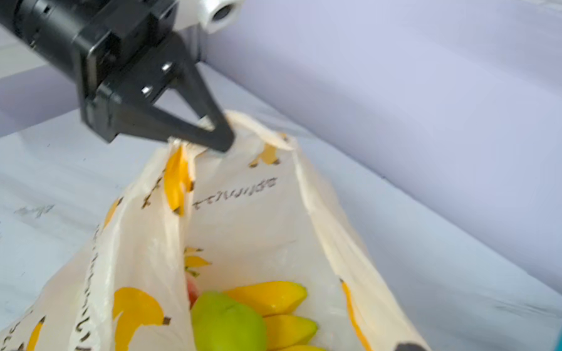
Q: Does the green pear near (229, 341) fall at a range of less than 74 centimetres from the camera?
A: Yes
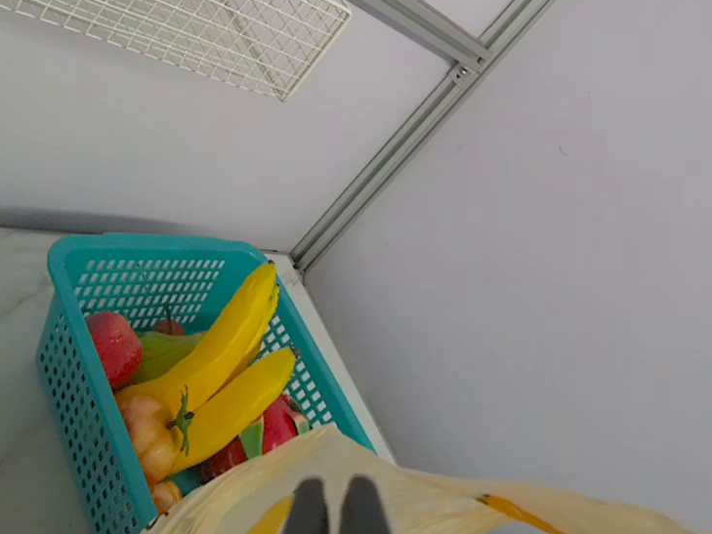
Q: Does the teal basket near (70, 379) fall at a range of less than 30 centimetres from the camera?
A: No
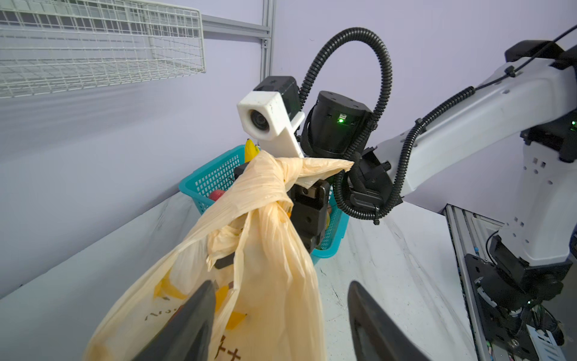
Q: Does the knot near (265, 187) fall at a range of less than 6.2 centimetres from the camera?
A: No
